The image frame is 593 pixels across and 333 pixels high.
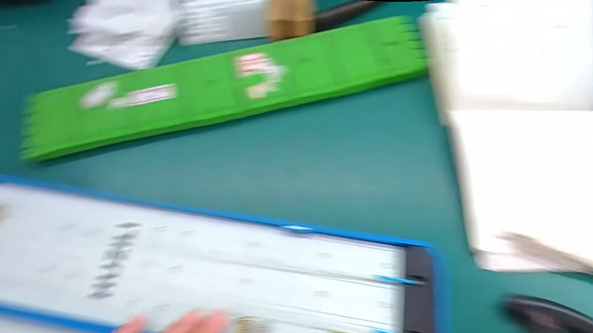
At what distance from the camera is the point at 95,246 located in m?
0.244

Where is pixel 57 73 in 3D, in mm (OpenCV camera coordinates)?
(-307, -120, 435)

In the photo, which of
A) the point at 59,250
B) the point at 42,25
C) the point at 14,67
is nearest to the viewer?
the point at 59,250

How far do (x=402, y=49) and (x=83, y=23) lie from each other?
30.7 centimetres

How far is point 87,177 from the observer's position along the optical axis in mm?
264

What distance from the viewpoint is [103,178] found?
0.265 meters

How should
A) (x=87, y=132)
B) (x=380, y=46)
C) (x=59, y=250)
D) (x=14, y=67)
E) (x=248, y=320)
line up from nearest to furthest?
1. (x=248, y=320)
2. (x=59, y=250)
3. (x=87, y=132)
4. (x=380, y=46)
5. (x=14, y=67)

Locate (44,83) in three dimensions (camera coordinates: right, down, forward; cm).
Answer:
(-30.6, -10.0, 41.2)

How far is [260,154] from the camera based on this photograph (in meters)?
0.296

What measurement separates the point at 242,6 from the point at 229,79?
0.080m

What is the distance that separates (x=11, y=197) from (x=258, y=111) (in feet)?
0.659

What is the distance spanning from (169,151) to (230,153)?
0.167 ft

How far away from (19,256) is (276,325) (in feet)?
0.638

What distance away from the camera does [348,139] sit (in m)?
0.304

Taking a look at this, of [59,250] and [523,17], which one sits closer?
[59,250]

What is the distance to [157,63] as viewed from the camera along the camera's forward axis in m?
0.320

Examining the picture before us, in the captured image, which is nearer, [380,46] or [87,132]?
[87,132]

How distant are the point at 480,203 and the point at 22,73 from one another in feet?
1.578

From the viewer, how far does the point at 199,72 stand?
0.304m

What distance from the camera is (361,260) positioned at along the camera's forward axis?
23.7 centimetres

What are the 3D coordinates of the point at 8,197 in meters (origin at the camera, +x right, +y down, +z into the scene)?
(-0.220, 0.024, 0.258)

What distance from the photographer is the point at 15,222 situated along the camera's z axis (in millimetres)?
252

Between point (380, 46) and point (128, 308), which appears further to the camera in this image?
point (380, 46)
